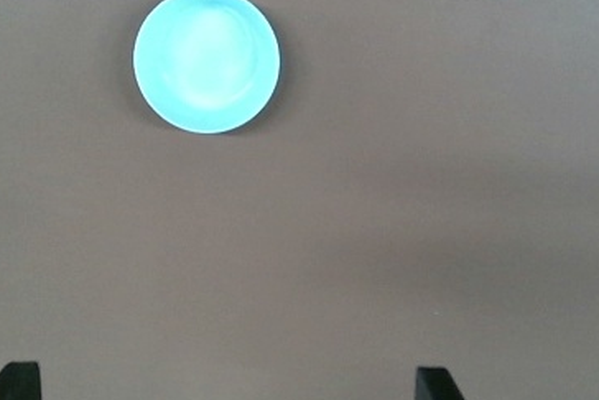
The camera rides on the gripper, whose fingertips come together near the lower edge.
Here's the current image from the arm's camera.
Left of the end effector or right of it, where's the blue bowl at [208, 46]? left
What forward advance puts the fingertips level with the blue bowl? 41.3 cm
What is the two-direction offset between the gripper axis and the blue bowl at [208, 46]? left: 4.5 cm and up: 10.3 cm
